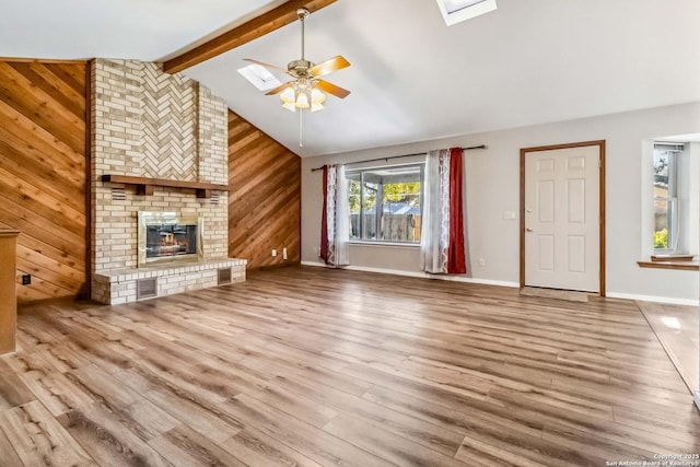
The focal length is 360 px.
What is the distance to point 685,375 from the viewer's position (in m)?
2.30

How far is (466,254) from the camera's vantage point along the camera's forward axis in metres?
5.74

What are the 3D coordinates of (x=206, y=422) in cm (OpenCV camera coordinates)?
(-72, 95, 179)

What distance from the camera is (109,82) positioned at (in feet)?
14.9

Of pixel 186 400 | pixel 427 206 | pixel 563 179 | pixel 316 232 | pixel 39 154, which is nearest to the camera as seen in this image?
pixel 186 400

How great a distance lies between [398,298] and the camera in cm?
463

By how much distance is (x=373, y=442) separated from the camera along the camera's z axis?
5.39ft

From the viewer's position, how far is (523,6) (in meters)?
3.34

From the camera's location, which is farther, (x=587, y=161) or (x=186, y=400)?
(x=587, y=161)

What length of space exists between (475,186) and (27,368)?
5517 mm

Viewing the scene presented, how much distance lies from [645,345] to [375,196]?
4833mm

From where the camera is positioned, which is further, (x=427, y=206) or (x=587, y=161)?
(x=427, y=206)

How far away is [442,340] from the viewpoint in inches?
119

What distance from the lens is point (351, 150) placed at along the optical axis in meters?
6.96

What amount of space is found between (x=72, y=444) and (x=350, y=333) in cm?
204

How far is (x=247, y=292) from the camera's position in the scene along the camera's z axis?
16.2 feet

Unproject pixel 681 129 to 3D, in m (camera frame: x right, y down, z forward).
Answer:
(3.93, -1.23, 4.23)

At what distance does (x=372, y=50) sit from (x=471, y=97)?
1511mm

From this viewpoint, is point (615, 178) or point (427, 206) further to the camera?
point (427, 206)

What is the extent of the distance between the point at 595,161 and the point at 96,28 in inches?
239

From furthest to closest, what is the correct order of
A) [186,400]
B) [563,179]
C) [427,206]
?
1. [427,206]
2. [563,179]
3. [186,400]

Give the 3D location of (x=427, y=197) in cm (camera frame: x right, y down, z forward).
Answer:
(130, -61, 603)

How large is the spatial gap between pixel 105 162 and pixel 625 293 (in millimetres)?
6805
